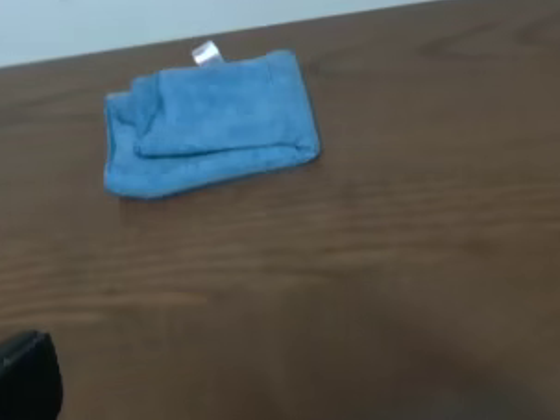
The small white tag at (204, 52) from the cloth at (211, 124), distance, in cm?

10.0 cm or so.

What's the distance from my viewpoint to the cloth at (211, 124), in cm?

Looks like 45.6 cm.

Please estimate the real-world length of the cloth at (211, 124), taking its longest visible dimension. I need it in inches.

Around 6.1 in long.

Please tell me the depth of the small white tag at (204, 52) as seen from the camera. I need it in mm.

Maybe 528 mm.

